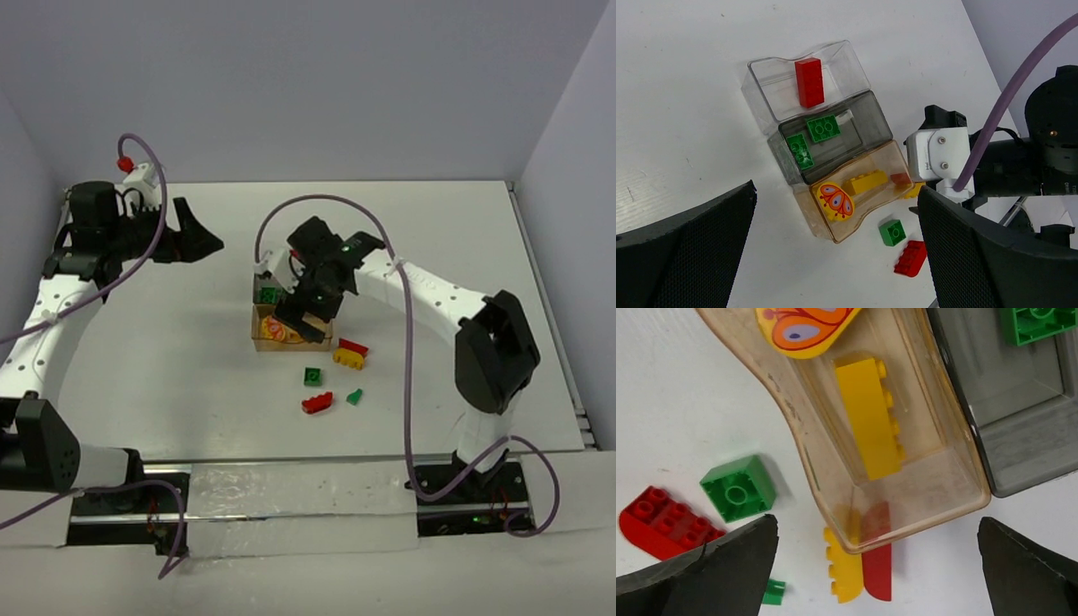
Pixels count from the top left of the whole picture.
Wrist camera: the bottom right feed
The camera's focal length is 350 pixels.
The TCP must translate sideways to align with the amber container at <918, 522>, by 2.0 centimeters right.
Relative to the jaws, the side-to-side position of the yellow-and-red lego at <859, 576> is 1.5 centimeters left.
